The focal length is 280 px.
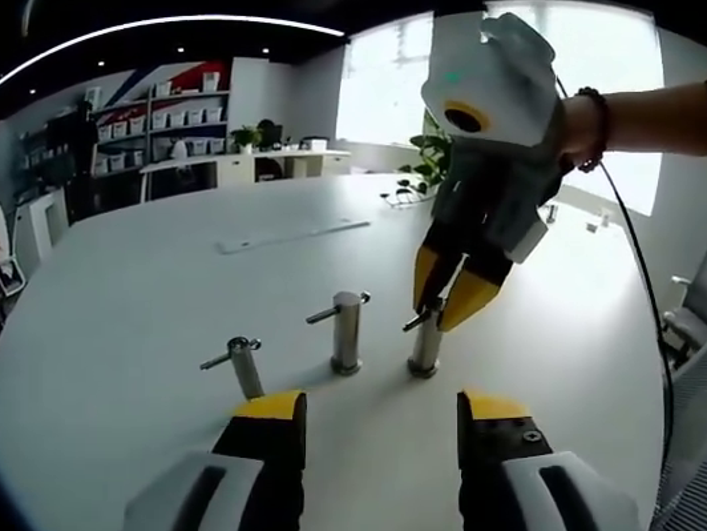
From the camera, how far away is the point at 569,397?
0.17 metres

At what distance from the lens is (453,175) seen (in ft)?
0.61

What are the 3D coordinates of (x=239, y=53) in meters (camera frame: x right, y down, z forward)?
(-2.204, -3.911, 3.826)

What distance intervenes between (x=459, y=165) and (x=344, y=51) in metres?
4.72

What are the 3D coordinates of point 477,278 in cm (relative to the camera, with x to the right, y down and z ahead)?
(7.6, 0.8, 16.0)

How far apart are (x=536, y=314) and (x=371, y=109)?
3.85 meters

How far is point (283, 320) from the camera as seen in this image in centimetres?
26.8

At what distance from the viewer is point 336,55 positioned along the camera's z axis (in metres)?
3.68

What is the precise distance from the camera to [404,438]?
15.7cm

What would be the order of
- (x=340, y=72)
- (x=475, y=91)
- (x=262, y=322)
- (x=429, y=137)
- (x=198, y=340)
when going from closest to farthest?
1. (x=475, y=91)
2. (x=198, y=340)
3. (x=262, y=322)
4. (x=429, y=137)
5. (x=340, y=72)

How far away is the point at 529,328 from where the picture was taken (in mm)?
269

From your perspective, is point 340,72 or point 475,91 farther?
point 340,72

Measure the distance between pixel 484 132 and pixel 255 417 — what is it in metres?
0.17

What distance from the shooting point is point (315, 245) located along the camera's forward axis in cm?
44.9

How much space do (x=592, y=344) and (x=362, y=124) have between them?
4.02 metres

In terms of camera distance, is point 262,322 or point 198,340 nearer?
point 198,340

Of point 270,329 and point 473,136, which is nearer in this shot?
point 473,136

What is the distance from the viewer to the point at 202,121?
3934mm

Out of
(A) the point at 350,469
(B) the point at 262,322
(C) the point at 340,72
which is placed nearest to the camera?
(A) the point at 350,469

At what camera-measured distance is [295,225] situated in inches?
20.93

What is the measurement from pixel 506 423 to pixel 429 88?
162 mm

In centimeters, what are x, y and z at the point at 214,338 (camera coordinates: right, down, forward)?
(-12.9, 6.6, 23.1)

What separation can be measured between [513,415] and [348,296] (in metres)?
0.14
